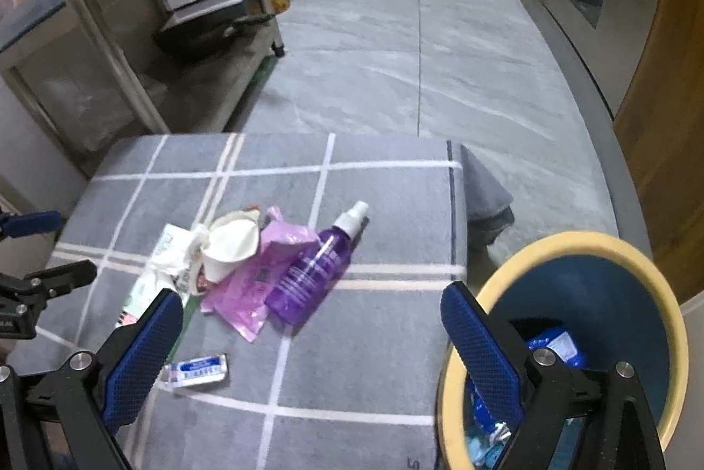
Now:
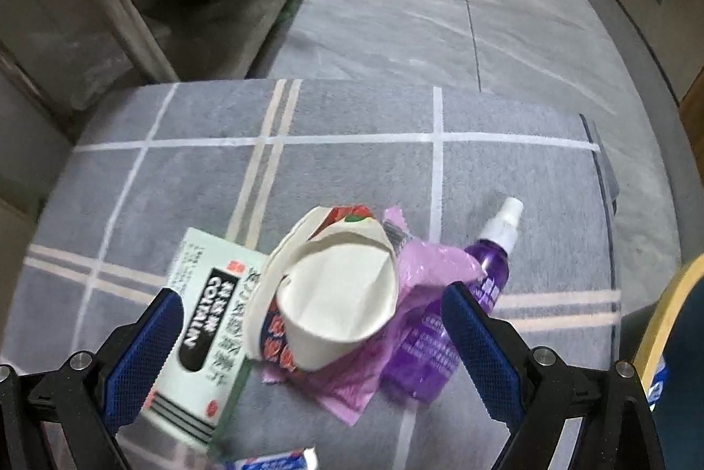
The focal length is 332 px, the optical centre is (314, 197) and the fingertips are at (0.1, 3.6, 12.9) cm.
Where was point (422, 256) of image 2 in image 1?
[281, 228]
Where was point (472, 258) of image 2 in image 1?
[313, 232]
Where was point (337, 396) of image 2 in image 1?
[240, 320]
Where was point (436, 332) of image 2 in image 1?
[295, 277]
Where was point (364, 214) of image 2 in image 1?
[254, 208]
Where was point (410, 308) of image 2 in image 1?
[276, 260]
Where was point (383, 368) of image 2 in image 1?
[265, 300]
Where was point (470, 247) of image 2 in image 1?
[325, 230]
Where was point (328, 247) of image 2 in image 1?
[229, 222]
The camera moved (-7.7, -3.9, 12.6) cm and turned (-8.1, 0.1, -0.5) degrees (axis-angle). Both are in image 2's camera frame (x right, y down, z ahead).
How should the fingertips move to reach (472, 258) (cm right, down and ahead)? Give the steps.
In image 1: (313, 232)
Lens distortion: too large to triangulate
Depth by eye ≈ 14.3 cm
Right of the camera ≈ 7.5 cm
Down from the camera ≈ 2.9 cm
Offset = (right, down, depth) − fingertips = (7.5, 2.9, 14.3) − (0.1, 3.6, 12.9) = (7.4, -0.7, 1.4) cm
Between the fingers? no
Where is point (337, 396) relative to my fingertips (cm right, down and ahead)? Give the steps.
In image 1: (240, 320)
Lens distortion: too large to triangulate
Depth by eye ≈ 15.2 cm
Right of the camera ≈ 1.2 cm
Down from the camera ≈ 10.5 cm
Offset = (right, down, depth) − fingertips = (1.2, 10.5, 15.2) − (0.1, 3.6, 12.9) = (1.1, 6.9, 2.3) cm
Between the fingers? no
